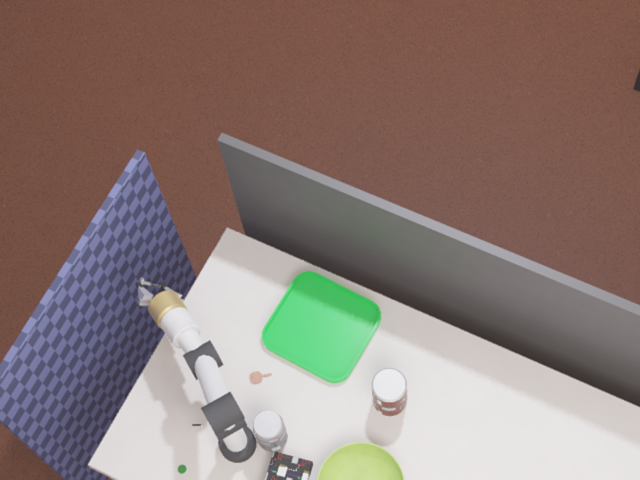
What is the depth value of the tray @ (321, 326) in cm?
258 cm.

Taking 400 cm as the threshold, is the can @ (389, 391) beyond it from the camera? Yes or no?
No.

Is the jar @ (270, 430) out past 140 cm from the camera? Yes or no?
Yes.

